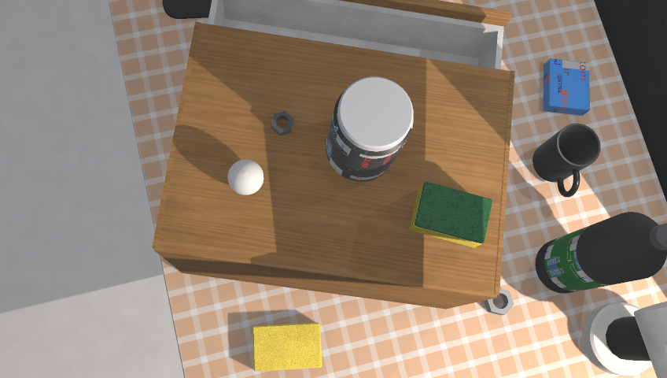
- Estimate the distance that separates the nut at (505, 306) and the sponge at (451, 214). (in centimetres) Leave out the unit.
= 32.9
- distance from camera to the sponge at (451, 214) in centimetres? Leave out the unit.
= 81.1
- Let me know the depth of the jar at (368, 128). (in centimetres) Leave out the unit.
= 71.8
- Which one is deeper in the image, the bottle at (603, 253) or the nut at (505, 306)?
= nut
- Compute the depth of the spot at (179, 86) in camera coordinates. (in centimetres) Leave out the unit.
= 112.5
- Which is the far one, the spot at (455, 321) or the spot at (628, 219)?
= spot at (455, 321)
